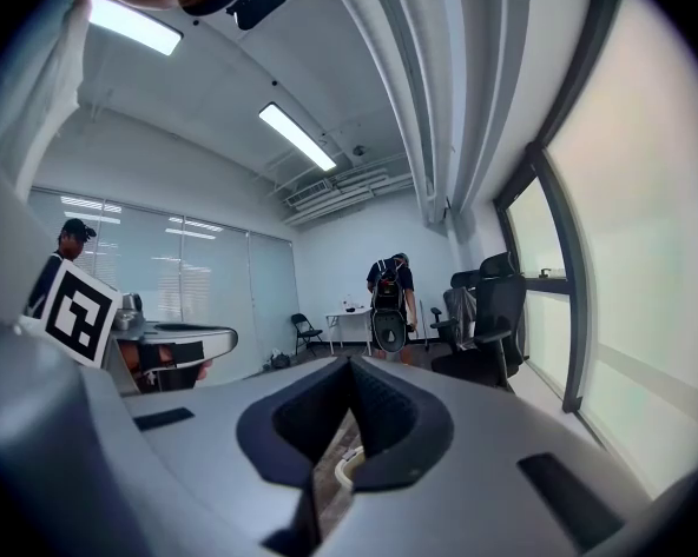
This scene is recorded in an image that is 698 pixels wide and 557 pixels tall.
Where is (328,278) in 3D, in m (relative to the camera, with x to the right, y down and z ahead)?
(-0.424, 0.001, 3.620)

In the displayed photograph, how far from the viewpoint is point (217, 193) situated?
2.262 metres

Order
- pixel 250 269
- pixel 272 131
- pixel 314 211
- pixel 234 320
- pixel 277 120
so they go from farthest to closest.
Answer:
pixel 314 211 > pixel 250 269 > pixel 234 320 > pixel 272 131 > pixel 277 120

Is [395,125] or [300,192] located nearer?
[395,125]

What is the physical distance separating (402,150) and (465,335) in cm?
287.5

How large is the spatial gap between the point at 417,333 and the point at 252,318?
2.818 meters

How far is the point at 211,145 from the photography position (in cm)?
184.9

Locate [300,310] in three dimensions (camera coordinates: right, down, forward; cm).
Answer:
(-107.4, 70.6, 380.2)

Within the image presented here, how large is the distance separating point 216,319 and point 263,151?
2677mm

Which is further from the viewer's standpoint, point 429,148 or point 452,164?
point 429,148

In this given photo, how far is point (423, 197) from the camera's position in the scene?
180.3cm

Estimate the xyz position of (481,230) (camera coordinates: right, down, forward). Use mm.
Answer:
(1387, -491, 1557)

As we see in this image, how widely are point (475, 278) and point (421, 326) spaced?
1.690 metres

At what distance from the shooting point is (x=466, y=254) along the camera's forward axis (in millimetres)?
2193

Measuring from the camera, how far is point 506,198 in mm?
1229

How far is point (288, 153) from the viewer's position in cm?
242.2

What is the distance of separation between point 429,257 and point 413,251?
0.298m

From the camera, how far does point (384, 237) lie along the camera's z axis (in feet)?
10.302

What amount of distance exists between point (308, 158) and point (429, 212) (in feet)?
7.123

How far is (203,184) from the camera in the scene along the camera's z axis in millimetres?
2027

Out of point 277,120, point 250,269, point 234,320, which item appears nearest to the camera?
point 277,120

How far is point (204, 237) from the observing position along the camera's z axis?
2.123 metres

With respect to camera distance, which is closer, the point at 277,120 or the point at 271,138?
the point at 277,120
